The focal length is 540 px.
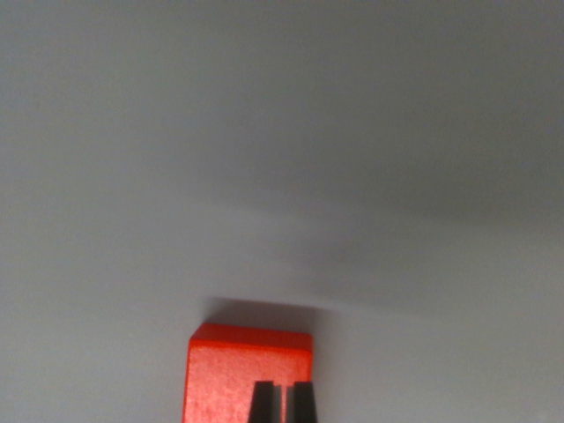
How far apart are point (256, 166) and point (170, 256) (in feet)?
0.160

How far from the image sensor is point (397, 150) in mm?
203

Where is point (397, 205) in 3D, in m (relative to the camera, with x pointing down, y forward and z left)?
(-0.004, 0.204, -0.042)

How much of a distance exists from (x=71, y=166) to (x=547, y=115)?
0.180 m

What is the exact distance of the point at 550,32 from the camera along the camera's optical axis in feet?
0.645

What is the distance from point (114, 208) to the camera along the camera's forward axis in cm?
21.0

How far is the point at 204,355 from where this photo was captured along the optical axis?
0.626 feet

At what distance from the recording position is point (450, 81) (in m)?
0.200

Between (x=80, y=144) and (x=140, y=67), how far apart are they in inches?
1.48

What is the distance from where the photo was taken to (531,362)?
0.206m

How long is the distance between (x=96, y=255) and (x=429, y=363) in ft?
0.445

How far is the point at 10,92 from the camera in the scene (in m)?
0.209

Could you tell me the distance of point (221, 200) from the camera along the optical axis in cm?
20.7

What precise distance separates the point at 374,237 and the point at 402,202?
0.017 meters

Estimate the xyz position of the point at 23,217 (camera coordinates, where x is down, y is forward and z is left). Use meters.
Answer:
(0.000, 0.212, 0.102)

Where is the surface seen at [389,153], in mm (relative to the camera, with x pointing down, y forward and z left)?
(-24, 203, -39)

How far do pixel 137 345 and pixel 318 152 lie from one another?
4.08 inches

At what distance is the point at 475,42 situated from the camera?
0.650ft
